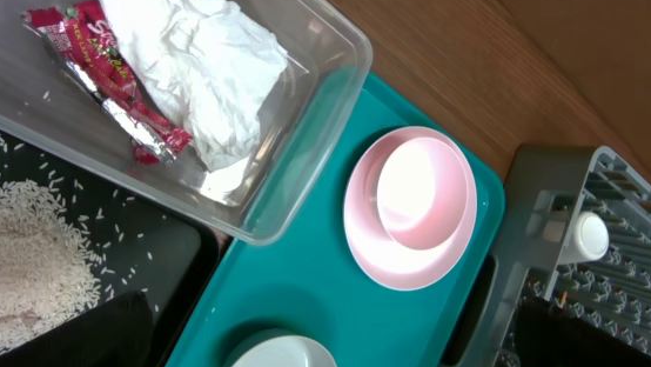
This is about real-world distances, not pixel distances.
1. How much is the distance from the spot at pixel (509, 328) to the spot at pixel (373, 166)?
9.9 inches
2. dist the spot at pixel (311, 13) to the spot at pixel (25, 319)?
13.0 inches
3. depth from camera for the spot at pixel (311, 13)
11.6 inches
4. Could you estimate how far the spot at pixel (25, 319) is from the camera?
12.1 inches
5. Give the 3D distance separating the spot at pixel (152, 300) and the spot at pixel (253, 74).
8.7 inches
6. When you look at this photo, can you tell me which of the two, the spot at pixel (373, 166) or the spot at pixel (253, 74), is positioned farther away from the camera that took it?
The spot at pixel (373, 166)
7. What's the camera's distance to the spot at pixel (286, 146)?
14.7 inches
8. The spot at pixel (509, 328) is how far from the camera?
17.4 inches
